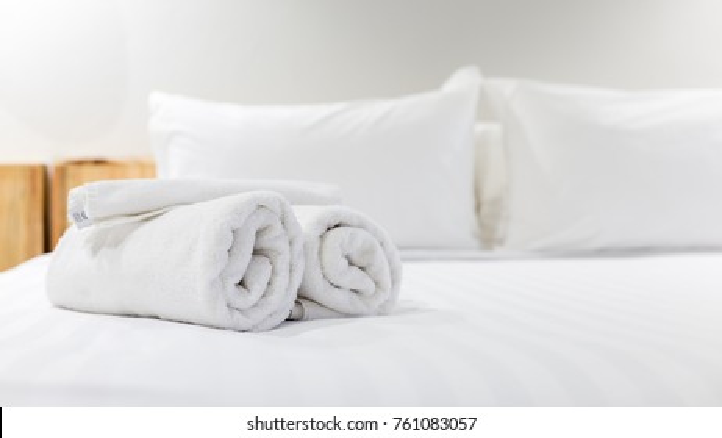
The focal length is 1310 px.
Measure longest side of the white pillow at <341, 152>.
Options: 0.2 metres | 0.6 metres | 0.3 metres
0.6 metres
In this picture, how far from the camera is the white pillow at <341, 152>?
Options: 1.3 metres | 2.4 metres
2.4 metres
